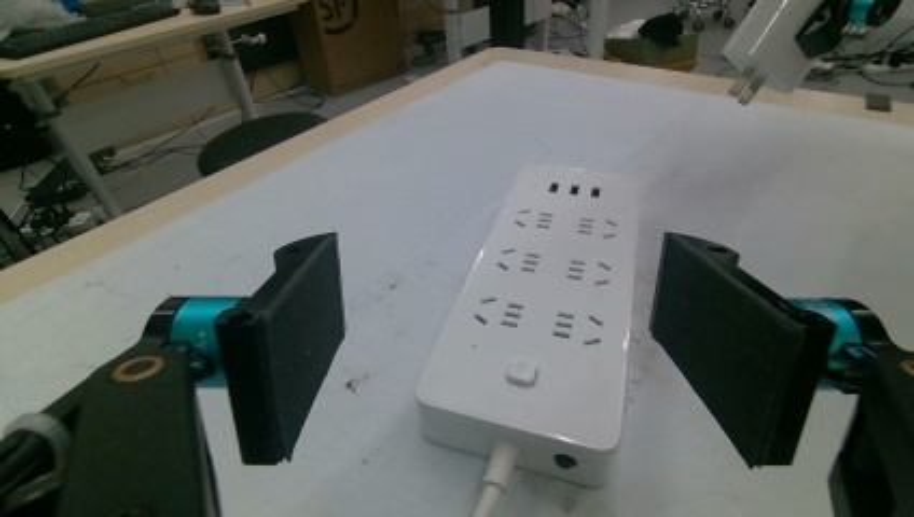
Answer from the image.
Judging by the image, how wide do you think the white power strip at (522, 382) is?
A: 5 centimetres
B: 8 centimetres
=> B
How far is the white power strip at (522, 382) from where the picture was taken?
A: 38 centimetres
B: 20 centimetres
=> B
